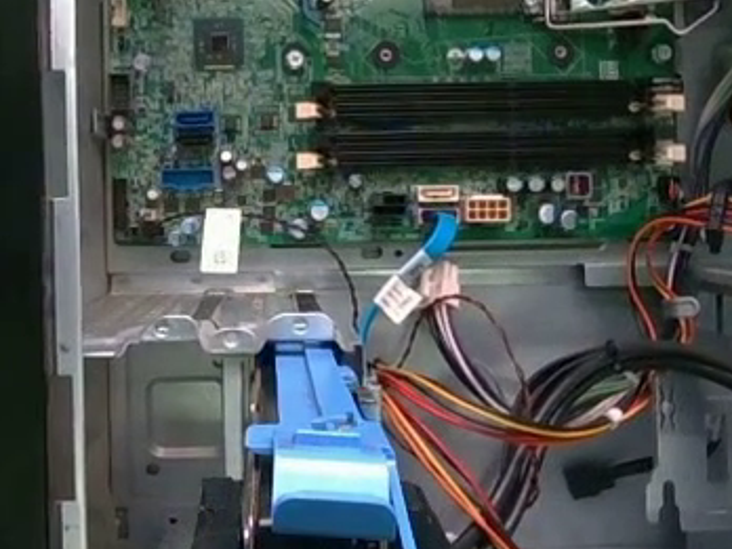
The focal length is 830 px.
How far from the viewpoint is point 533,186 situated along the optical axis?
0.36m

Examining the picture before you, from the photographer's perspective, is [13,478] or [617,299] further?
[617,299]

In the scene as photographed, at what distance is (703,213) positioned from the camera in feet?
1.13

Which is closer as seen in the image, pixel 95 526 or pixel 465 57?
pixel 95 526

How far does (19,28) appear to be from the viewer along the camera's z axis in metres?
0.19

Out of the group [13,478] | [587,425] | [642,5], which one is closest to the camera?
[13,478]

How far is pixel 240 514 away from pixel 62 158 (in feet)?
0.36

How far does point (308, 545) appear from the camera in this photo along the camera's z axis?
0.400 feet

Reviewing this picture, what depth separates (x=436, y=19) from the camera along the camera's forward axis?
35.8 cm

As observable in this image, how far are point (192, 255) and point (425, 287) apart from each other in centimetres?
10.2

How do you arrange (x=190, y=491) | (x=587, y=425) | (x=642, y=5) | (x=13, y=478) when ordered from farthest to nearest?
(x=190, y=491) → (x=642, y=5) → (x=587, y=425) → (x=13, y=478)

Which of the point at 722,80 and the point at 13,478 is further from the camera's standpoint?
the point at 722,80

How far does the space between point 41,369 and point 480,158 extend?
218mm

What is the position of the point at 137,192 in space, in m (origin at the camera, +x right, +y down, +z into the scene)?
(-0.098, -0.035, 0.348)

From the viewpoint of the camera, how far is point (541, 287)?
1.258 feet

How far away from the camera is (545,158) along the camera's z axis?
362 millimetres

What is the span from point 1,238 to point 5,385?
3.6cm

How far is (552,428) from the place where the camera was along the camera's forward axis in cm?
31.8

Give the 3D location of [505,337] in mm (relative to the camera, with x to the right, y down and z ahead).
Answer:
(61, 27, 383)

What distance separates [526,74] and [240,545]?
285 mm

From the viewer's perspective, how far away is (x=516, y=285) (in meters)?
0.38

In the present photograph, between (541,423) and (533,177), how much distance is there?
105 millimetres

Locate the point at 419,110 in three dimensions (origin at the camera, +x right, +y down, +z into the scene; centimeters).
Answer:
(2.3, -7.0, 35.5)
